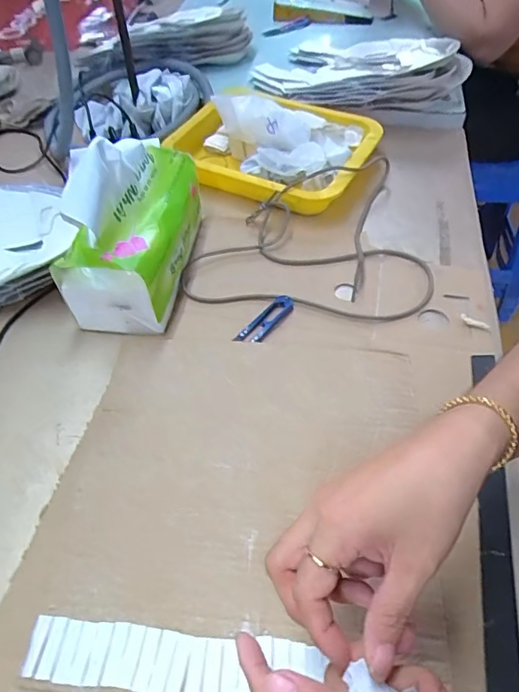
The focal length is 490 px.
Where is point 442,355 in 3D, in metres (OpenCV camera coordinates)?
(0.175, 0.009, 0.471)

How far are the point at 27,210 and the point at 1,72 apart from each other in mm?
427

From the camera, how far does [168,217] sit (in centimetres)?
49.1

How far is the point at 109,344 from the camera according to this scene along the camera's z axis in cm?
49.7

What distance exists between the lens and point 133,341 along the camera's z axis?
49.2 cm

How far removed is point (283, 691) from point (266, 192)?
51.5cm

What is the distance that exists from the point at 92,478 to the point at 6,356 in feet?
0.563

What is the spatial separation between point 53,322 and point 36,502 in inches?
7.74

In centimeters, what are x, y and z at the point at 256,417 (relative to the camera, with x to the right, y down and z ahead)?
(-0.2, 6.2, 43.1)

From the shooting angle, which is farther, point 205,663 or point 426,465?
point 205,663

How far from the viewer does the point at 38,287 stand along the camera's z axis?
528mm

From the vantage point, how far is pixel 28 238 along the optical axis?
0.565 m

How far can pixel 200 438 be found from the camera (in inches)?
16.57

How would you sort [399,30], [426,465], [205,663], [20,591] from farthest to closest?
[399,30] > [20,591] > [205,663] > [426,465]

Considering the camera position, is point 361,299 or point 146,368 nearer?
point 146,368

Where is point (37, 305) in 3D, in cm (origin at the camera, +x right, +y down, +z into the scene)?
(-24.0, -4.4, 53.2)

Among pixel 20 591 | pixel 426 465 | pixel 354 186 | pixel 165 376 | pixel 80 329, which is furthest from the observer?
pixel 354 186

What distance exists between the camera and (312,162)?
58.1cm

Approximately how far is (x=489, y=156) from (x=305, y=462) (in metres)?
0.896

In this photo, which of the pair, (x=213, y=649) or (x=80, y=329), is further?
(x=80, y=329)

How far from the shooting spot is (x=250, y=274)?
1.800ft

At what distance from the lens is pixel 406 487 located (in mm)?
250

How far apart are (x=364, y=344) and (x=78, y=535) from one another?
29.8 centimetres
